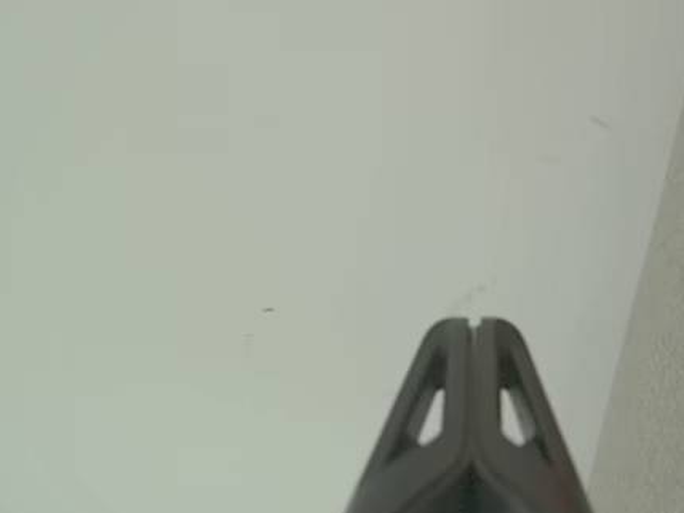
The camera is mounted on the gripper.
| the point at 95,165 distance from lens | 58.0 centimetres |
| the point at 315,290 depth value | 58.1 centimetres |
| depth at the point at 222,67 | 54.5 centimetres |
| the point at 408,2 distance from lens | 51.4 centimetres |
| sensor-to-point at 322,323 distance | 58.9 centimetres |
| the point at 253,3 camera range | 53.0 centimetres |
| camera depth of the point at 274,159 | 55.6 centimetres |
